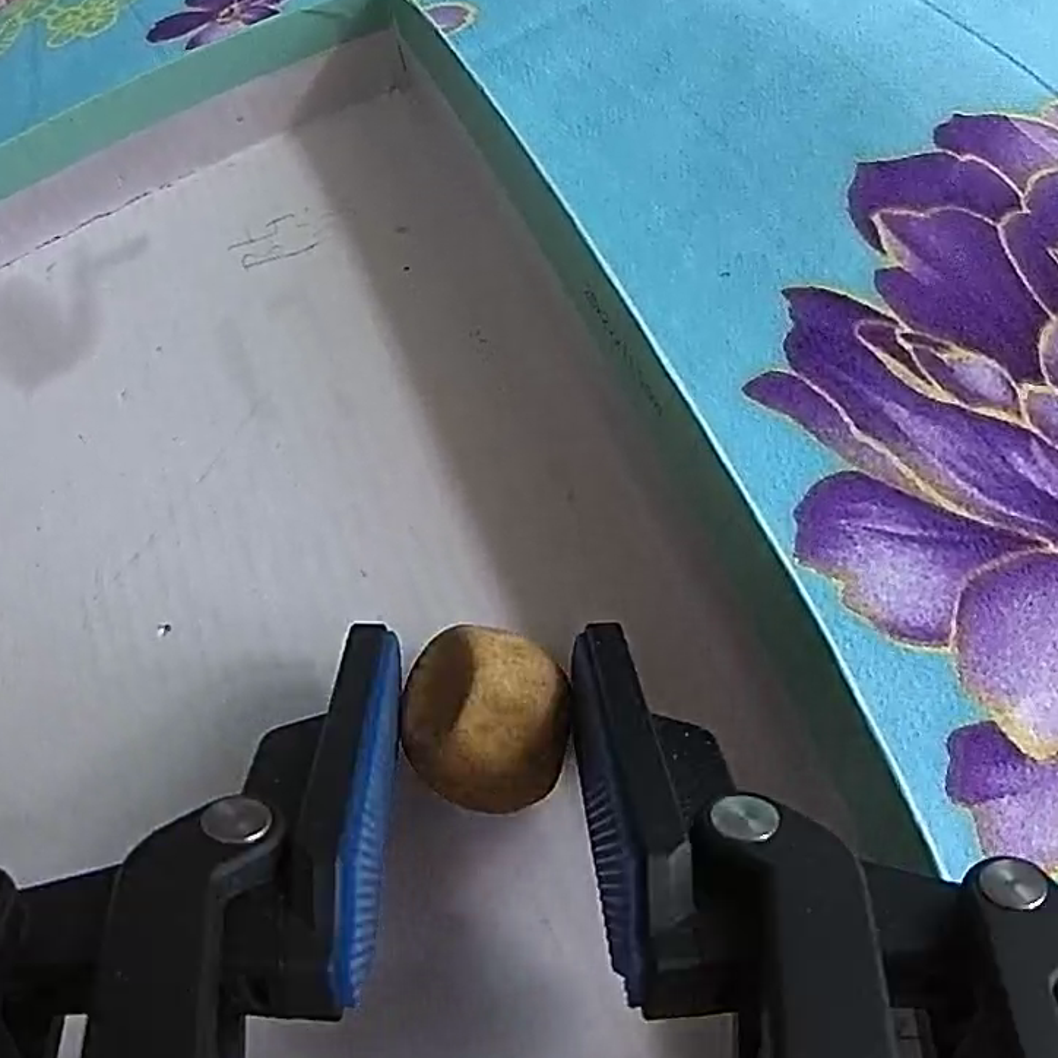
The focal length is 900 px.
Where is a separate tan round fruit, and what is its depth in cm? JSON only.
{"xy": [482, 712], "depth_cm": 10.7}
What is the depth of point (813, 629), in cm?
10.4
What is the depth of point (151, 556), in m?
0.156
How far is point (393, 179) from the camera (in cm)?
19.5
